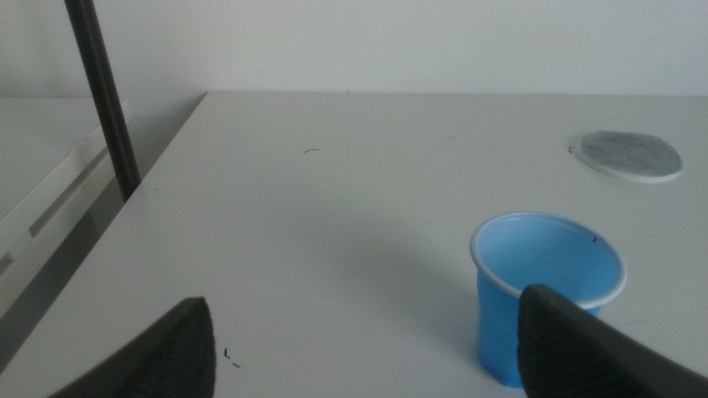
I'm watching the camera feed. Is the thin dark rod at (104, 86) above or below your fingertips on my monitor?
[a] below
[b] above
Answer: b
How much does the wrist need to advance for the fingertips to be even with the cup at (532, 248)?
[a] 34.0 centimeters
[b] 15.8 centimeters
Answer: b
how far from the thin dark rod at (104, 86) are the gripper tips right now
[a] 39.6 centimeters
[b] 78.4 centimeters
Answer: a
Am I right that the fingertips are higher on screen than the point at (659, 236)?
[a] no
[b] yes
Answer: a
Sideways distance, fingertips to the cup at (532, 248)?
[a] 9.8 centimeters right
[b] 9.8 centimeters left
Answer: a
